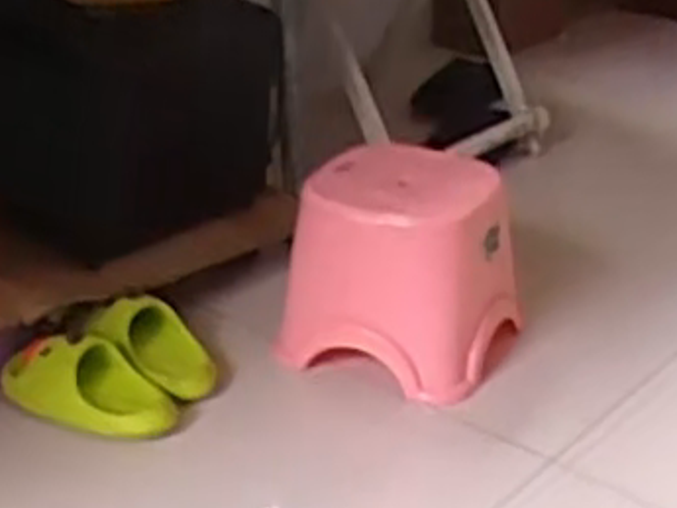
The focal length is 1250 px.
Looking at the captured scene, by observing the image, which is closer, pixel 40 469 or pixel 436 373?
pixel 40 469

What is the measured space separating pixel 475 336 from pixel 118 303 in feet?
1.442

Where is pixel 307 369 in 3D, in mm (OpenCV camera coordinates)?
(-38, 145, 1572)

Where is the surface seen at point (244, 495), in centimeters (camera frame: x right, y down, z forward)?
(-11.0, 28.7, 150.1)

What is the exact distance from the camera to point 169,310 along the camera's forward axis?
5.117 ft

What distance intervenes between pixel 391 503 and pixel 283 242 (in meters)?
0.400

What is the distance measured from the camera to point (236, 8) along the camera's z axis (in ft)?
5.358

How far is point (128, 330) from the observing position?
1518mm

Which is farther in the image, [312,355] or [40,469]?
[312,355]

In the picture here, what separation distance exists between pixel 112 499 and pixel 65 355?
0.168m

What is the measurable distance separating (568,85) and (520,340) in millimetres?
805

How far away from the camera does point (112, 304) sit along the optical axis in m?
1.508

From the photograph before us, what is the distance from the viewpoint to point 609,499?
4.360ft

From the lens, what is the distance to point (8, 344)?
148.8 cm

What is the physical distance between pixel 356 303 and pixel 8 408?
403 millimetres

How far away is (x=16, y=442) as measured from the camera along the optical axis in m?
1.416

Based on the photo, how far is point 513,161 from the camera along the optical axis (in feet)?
6.948

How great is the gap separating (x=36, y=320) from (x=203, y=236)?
0.251 metres

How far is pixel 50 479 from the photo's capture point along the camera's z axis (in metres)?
1.398

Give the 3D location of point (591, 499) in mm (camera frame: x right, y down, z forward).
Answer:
(272, 265, 1315)
